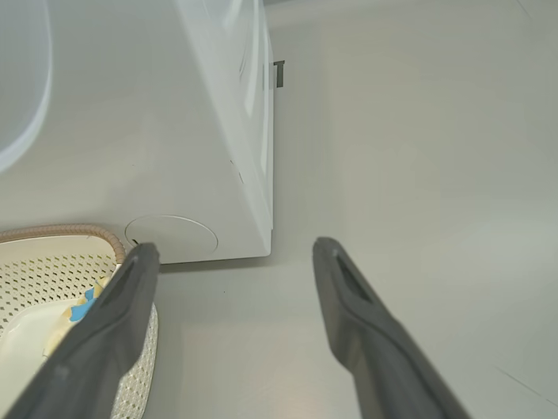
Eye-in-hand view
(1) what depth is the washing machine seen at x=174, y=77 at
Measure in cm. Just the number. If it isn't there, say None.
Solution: 26.6
